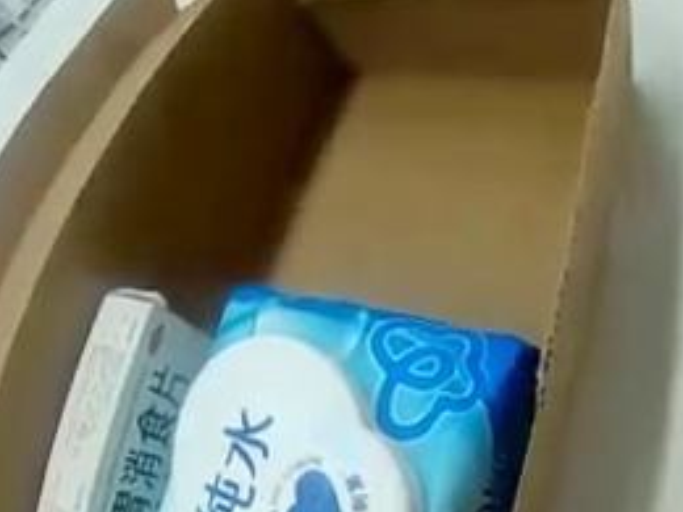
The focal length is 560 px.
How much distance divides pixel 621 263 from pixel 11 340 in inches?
8.11

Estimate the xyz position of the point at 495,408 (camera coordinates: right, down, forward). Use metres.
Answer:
(0.035, 0.035, 0.121)

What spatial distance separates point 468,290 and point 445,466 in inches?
3.43

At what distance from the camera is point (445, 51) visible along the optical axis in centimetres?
24.1

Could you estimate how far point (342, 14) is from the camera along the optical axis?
0.243 metres

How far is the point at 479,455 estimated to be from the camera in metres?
0.117

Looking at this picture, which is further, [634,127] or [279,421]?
[634,127]

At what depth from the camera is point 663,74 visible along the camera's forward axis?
0.685 ft

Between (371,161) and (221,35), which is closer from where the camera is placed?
(221,35)

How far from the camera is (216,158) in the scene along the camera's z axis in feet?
0.727

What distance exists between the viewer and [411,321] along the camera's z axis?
5.67 inches

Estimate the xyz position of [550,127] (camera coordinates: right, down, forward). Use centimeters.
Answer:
(8.4, -5.5, 21.5)

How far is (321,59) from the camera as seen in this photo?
0.871ft

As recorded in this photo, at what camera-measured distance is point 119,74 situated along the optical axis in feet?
1.090

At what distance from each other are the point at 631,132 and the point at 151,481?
8.71 inches

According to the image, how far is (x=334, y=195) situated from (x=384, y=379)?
0.125 metres

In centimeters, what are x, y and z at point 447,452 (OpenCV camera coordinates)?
(2.3, 4.4, 11.7)

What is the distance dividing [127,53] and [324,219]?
0.654 feet

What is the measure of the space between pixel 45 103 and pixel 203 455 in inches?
10.43

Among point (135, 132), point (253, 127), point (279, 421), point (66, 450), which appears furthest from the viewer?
point (253, 127)

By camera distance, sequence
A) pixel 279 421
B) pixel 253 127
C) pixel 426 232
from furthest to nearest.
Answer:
pixel 253 127 → pixel 426 232 → pixel 279 421

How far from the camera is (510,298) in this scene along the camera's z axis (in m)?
0.184

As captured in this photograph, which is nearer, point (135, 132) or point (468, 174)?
point (135, 132)
